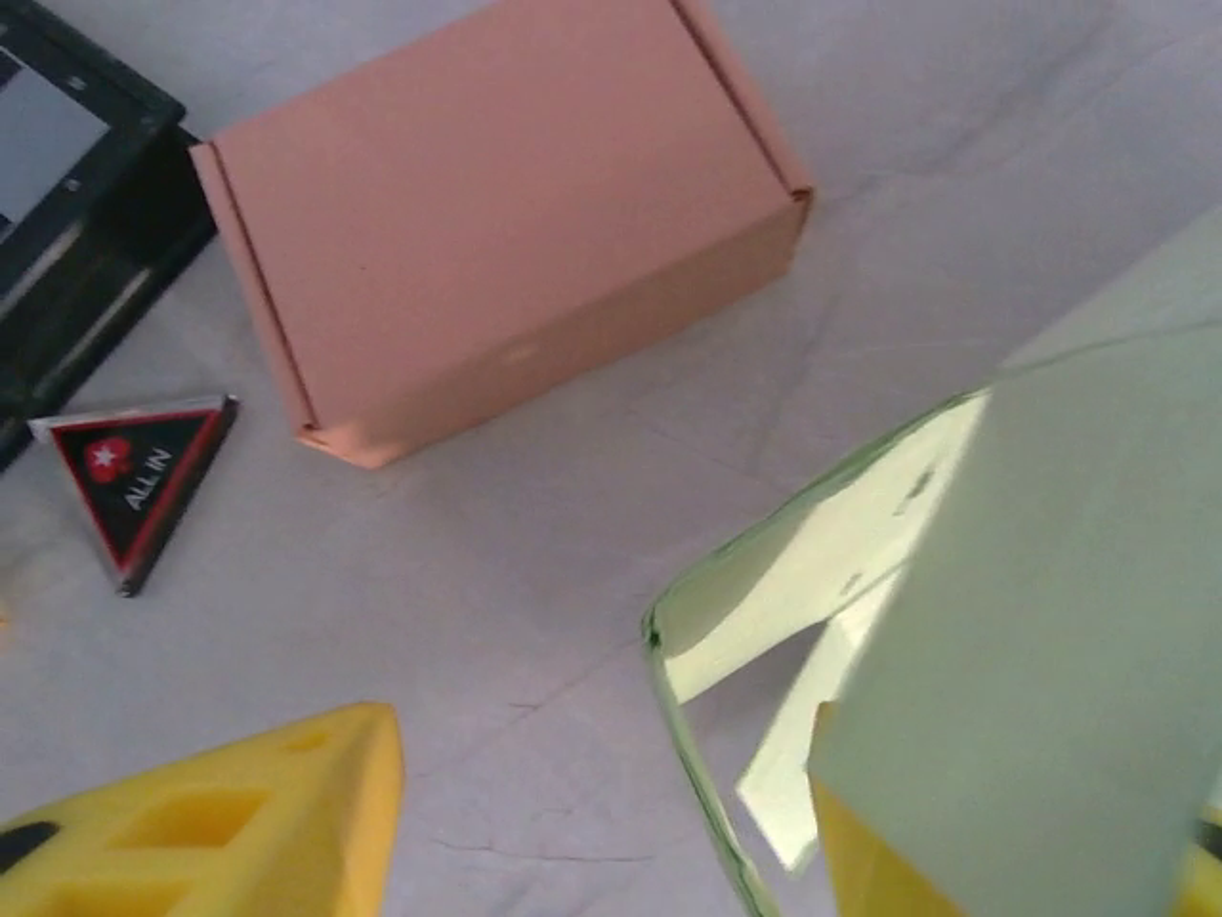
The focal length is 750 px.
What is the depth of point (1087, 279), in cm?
22.7
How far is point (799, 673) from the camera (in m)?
0.210
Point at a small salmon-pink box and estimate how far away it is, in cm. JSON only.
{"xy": [524, 195], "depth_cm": 20.6}
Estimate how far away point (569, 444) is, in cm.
23.2
